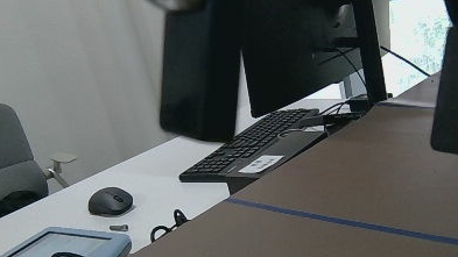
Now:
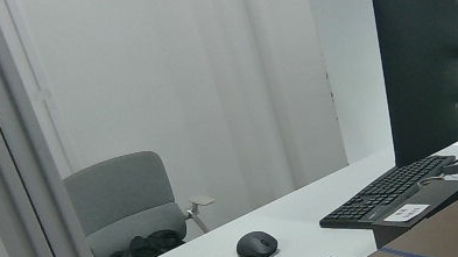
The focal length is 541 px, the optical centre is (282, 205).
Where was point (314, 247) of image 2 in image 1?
[169, 202]
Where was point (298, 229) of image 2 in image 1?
[157, 184]
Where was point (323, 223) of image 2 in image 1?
[182, 178]
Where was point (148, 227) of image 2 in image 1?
[3, 188]
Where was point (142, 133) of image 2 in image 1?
out of view
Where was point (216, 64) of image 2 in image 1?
[78, 9]
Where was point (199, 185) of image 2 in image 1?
[64, 142]
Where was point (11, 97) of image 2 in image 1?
out of view
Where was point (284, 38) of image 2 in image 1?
out of view
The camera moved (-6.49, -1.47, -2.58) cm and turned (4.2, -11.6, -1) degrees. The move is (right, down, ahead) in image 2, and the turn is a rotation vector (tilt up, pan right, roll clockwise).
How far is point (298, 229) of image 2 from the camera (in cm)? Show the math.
In image 1: (157, 184)
Lens distortion: small
Corrected for the turn = (157, 184) rotated by (-4.2, 11.6, 1) degrees = (269, 223)
Parallax in x = 269 - 298 = -29 px
Pixels from centre = 269 - 282 = -13 px
Depth = (focal length * move right - pixels from centre * move ahead) / parallax = (541 * (-6.49) - (-13) * (-2.58)) / (-29) = (-3511.09 - 33.54) / (-29) = -3544.63 / (-29) = 122.2 cm
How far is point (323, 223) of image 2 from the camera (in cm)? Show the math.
In image 1: (182, 178)
Lens distortion: small
Corrected for the turn = (182, 178) rotated by (-4.2, 11.6, 1) degrees = (293, 217)
Parallax in x = 293 - 323 = -30 px
Pixels from centre = 293 - 282 = 11 px
Depth = (focal length * move right - pixels from centre * move ahead) / parallax = (541 * (-6.49) - 11 * (-2.58)) / (-30) = (-3511.09 - (-28.38)) / (-30) = -3482.71 / (-30) = 116.1 cm
